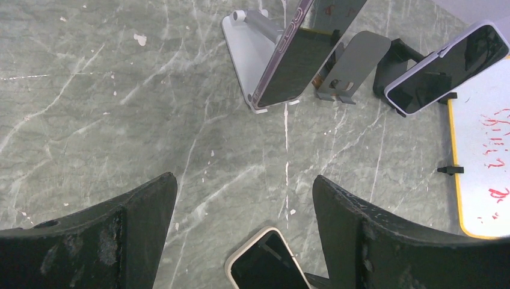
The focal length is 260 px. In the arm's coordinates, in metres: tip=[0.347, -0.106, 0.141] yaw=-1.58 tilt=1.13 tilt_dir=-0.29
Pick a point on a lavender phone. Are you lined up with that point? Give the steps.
Lavender phone: at (323, 18)
Where the gripper would land if it went straight down: (181, 181)
Error right in the picture ~ 0.075 m
Error up in the picture ~ 0.133 m
Picture right, in the arm's axes = (cos(yaw), sin(yaw)) = (cos(-1.58), sin(-1.58)) = (-0.009, -1.000)
Picture up, in the arm's axes = (-sin(yaw), cos(yaw)) = (1.000, -0.009)
Move = error right * picture right + error up * picture up = 0.075 * (-0.009, -1.000) + 0.133 * (1.000, -0.009) = (0.132, -0.076) m
Target = tip + move = (0.347, -0.106) + (0.132, -0.076) = (0.479, -0.182) m
Length of the move = sqrt(0.132**2 + (-0.076)**2) = 0.152 m
Lined up (within 0.02 m)? 0.152 >= 0.02, so no
